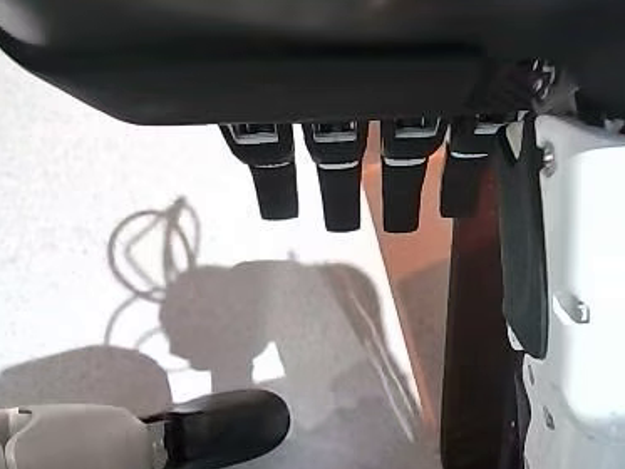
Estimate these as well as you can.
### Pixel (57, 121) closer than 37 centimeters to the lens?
no

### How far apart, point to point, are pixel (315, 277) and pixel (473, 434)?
20.5 centimeters

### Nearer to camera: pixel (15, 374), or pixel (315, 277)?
pixel (15, 374)

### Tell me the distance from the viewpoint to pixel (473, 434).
45.3 centimeters

